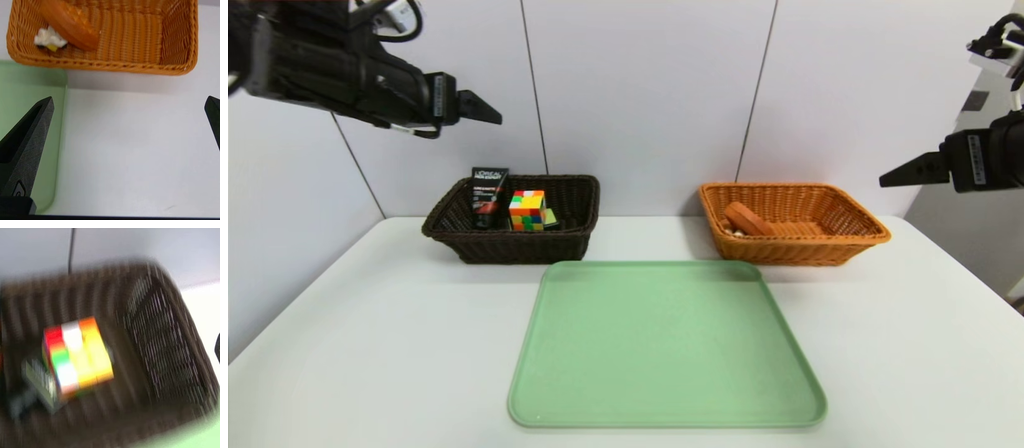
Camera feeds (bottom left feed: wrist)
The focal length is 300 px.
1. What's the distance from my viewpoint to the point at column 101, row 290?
14.7 inches
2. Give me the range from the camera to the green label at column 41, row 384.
13.1 inches
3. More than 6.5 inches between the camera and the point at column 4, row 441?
Yep
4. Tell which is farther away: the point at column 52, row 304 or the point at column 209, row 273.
The point at column 209, row 273
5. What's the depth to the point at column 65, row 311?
14.9 inches
